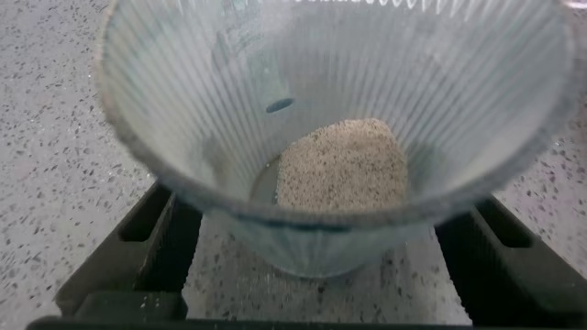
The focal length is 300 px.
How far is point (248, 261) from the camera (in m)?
0.138
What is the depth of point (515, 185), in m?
0.146
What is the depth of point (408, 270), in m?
0.132
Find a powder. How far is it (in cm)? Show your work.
Position in the image: (343, 165)
Edges: (279, 164), (406, 164)
Span in the image = 406 - 279 = 127 px
True span ≈ 6.4 cm
Distance = focal length · true span / span in the image = 300 · 6.4 / 127 = 15.1 cm
